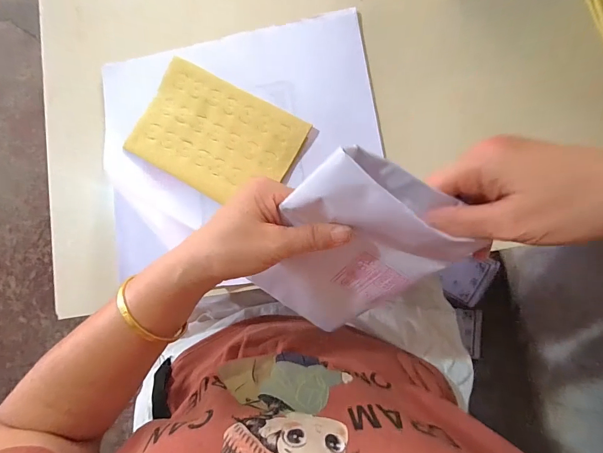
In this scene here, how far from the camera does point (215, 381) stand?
1.119 ft

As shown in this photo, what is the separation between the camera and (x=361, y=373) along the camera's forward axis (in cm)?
35.8

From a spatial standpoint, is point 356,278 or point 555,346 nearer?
point 356,278

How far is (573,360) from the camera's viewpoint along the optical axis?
79.0 centimetres

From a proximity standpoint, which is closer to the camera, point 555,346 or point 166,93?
point 166,93

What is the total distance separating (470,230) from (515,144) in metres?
0.054

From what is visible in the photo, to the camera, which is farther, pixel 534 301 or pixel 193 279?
pixel 534 301

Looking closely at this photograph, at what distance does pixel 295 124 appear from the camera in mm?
412

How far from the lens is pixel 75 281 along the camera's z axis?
1.368ft

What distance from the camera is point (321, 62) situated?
466mm

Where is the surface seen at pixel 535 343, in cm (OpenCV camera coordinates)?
(57.5, 29.0, 91.3)

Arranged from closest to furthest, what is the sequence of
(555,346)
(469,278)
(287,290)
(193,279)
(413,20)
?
(193,279) < (287,290) < (413,20) < (555,346) < (469,278)

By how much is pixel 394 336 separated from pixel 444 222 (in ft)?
1.022

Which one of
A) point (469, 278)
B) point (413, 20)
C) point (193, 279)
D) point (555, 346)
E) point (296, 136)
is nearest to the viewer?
point (193, 279)

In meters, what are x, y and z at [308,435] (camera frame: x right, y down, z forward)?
(0.004, 0.146, 0.244)

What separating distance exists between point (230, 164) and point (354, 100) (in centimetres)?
17.1

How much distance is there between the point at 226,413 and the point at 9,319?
116.5 centimetres

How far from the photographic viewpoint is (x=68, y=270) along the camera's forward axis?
41.8cm

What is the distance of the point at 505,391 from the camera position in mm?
994

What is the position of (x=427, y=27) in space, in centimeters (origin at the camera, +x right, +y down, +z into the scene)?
(15.5, -24.6, 47.0)

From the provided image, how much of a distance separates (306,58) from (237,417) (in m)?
0.414

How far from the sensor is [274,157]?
0.406 metres

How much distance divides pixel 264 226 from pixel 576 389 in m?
0.892
